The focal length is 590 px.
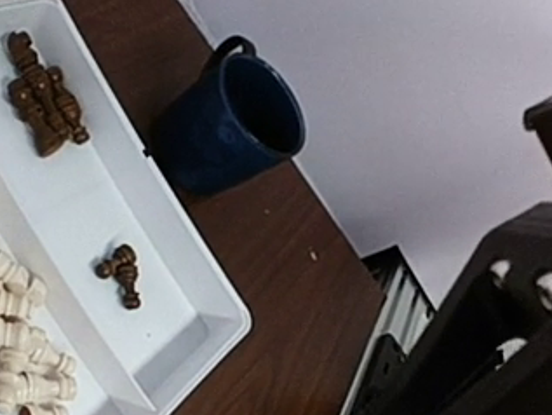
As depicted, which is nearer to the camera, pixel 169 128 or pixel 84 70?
pixel 84 70

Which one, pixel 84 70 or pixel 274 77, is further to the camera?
pixel 274 77

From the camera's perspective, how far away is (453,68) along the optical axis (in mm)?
552

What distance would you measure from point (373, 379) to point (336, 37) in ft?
1.12

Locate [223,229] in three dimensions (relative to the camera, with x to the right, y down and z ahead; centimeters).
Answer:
(-4.2, 1.7, 47.5)

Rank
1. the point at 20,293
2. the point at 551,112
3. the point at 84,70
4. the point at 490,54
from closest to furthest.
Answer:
1. the point at 551,112
2. the point at 20,293
3. the point at 84,70
4. the point at 490,54

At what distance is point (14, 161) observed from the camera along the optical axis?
343 mm

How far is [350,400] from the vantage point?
1.669ft

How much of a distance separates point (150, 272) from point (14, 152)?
0.401 feet

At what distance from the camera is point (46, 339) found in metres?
0.28

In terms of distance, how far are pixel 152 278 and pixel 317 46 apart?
0.32 m

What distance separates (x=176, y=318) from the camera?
39.3 centimetres

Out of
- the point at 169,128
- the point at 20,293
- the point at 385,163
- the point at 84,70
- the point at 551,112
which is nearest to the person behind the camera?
the point at 551,112

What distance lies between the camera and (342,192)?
2.191 feet

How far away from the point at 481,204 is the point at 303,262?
22.0 centimetres

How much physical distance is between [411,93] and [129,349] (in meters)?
0.38

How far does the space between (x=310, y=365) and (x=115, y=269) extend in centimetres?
20.6

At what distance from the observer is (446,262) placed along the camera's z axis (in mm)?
671

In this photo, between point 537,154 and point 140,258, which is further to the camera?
point 537,154

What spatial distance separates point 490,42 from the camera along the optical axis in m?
0.53

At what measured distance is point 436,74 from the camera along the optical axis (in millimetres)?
561

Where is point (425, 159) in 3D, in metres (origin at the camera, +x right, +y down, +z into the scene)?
(0.159, -0.053, 0.611)

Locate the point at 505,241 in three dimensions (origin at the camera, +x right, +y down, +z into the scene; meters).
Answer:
(0.049, 0.006, 0.118)
